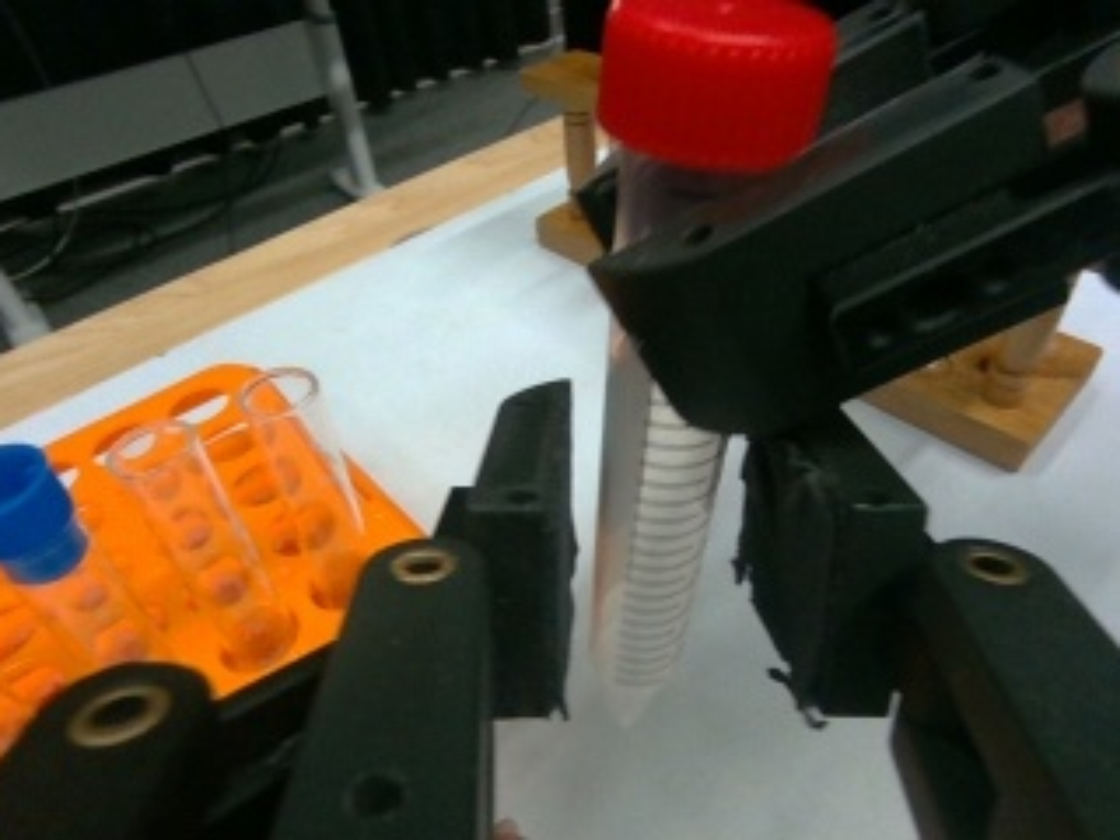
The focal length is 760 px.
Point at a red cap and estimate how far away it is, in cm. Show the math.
Pixel: (719, 64)
Endpoints: (600, 85), (824, 85)
Size in pixels = 824 - 600 = 224 px
Actual size ≈ 2.0 cm
Distance from the camera = focal length × actual size / size in pixels = 760 × 2.0 / 224 = 6.8 cm
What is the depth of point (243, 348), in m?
0.333
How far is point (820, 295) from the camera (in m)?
0.069
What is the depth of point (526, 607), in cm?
7.9
